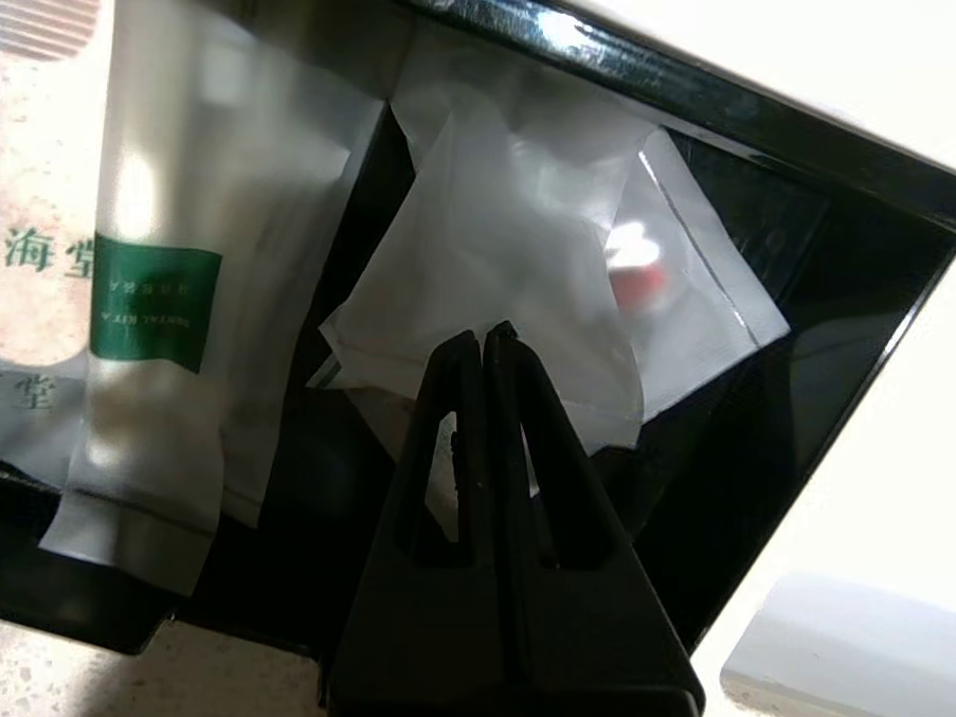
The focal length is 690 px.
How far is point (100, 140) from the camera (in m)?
0.139
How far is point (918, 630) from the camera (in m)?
0.230
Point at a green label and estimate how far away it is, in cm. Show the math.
Location: (156, 302)
Edges: (92, 295), (211, 313)
Apparent size = sqrt((211 - 92)^2 + (313 - 295)^2) = 120 px
Real size ≈ 2.5 cm
Distance = focal length * real size / apparent size = 690 * 2.5 / 120 = 14.4 cm
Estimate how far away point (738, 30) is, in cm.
10.1
